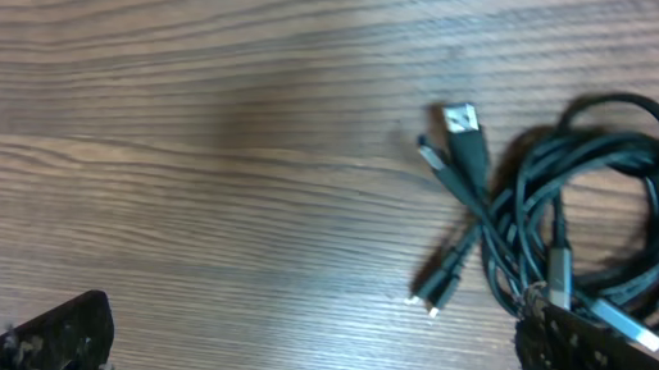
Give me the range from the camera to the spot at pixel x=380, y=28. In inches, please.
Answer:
About 8 inches.
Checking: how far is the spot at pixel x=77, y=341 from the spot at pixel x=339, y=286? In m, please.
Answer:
approx 0.18 metres
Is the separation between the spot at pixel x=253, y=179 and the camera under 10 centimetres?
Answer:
no
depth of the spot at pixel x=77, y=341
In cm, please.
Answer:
I'd estimate 8 centimetres.
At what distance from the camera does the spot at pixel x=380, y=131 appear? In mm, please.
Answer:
About 220 millimetres from the camera.
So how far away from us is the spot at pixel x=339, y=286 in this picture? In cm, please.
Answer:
Maybe 25 centimetres.
